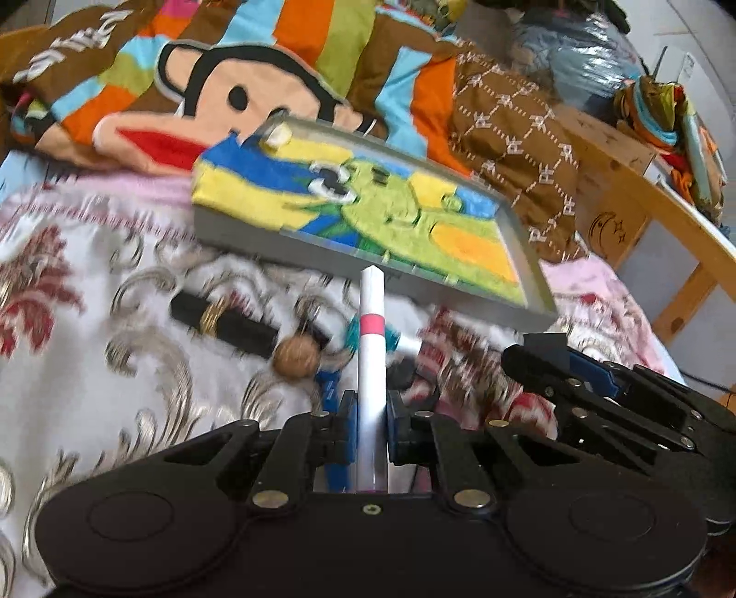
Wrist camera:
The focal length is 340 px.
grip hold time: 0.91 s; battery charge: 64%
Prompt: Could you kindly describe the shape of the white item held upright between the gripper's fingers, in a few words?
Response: Long and slender, with a pointed tip.

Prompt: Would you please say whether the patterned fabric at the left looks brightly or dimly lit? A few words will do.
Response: Brightly lit, thank you.

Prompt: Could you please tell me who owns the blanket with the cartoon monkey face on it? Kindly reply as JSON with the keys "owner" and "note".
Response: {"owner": null, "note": "I'm sorry, but the photo can't show who owns the blanket."}

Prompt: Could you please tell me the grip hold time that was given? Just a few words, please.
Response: It was 0.91 s.

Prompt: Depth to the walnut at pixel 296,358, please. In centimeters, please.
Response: 20.9

